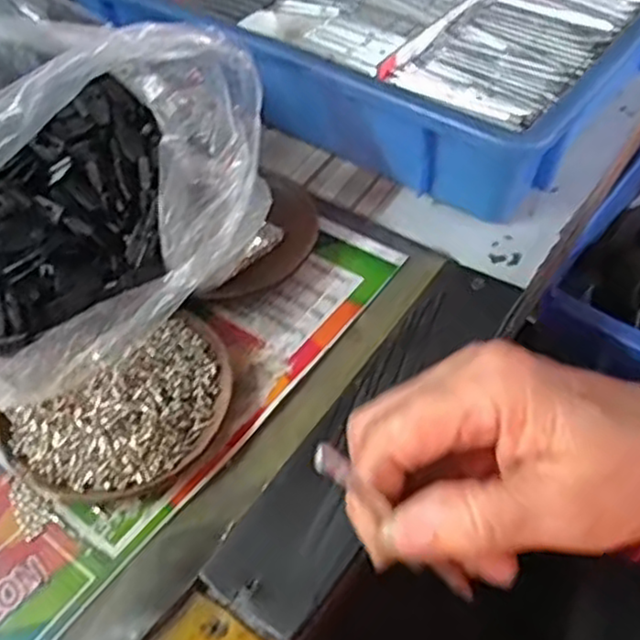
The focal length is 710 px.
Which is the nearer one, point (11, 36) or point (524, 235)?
point (11, 36)

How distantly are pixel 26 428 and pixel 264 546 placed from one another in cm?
12.9

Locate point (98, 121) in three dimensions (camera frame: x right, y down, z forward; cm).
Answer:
(-13.0, -11.6, 40.6)

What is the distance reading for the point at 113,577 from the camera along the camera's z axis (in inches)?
12.01

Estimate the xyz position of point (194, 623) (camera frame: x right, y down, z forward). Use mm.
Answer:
(-52, 126, 296)

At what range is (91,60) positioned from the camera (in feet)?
1.092

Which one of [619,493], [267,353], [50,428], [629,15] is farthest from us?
[629,15]

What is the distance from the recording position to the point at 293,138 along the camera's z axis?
51.9 centimetres

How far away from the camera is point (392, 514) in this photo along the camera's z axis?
0.727 ft

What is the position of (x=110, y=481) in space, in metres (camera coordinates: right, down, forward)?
(-0.096, 0.074, 0.323)

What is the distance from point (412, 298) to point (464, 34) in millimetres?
200

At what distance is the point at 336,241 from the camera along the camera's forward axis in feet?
1.455

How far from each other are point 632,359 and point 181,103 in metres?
0.326

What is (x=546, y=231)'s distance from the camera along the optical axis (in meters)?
0.461

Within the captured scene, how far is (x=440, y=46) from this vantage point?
1.550 ft

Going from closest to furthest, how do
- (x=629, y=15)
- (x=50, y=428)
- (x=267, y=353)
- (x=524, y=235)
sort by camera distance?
(x=50, y=428) → (x=267, y=353) → (x=524, y=235) → (x=629, y=15)

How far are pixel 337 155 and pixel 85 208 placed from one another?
0.193 meters

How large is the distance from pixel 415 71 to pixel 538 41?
0.087m

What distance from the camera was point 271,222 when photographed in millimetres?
438

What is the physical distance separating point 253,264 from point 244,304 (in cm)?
2.6

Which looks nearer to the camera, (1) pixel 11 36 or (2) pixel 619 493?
(2) pixel 619 493

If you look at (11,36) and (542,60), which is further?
(542,60)

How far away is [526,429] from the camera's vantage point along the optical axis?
0.218 m
